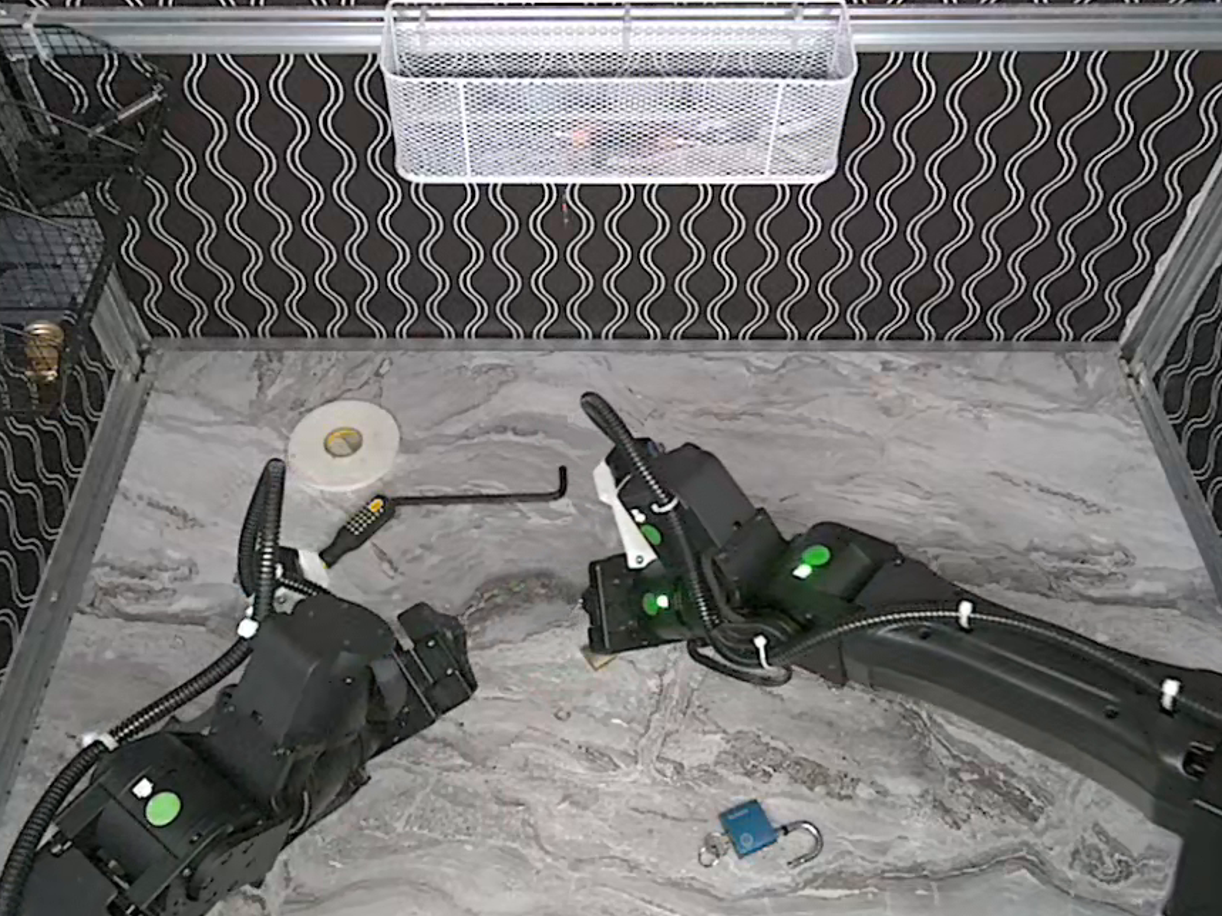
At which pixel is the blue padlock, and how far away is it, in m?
(748, 828), 0.868 m
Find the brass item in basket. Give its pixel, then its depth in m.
(44, 340), 0.821 m
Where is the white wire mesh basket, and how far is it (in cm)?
(609, 93), 61.5 cm
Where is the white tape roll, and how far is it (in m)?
(339, 444), 1.131 m
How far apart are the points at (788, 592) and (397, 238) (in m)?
0.73
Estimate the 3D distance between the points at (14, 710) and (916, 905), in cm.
81.7
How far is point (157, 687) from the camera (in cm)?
95.7
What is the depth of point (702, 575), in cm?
62.4
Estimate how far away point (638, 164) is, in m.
0.92
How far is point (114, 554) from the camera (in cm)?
105.1
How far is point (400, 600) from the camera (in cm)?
101.5
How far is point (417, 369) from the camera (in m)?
1.20
